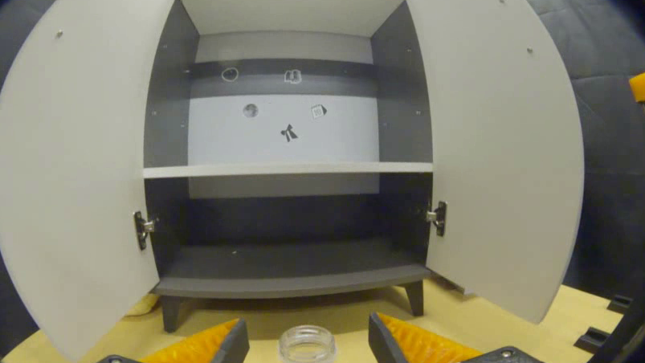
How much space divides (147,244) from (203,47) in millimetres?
625

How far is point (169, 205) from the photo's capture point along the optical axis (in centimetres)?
45.7

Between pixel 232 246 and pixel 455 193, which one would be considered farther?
pixel 232 246

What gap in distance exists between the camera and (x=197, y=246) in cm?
54.9

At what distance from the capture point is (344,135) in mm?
701

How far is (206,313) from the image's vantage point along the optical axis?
1.476 feet

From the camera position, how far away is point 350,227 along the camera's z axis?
0.699m

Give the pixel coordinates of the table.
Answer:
(32, 360)

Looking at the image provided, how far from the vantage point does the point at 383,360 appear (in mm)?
100

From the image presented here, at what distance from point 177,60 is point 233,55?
0.629 feet

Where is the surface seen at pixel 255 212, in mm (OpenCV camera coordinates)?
(-171, 90, 637)

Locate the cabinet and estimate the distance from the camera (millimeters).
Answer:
(285,140), 666 millimeters

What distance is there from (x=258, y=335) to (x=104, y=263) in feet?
1.072

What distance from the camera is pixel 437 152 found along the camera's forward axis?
42.5 cm

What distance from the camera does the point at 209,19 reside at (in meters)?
0.521

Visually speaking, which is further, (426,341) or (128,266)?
(128,266)

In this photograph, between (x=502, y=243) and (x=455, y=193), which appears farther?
(x=455, y=193)

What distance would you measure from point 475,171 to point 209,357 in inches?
15.35

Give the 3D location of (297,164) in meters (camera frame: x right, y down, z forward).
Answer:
(-0.037, -0.029, 0.379)
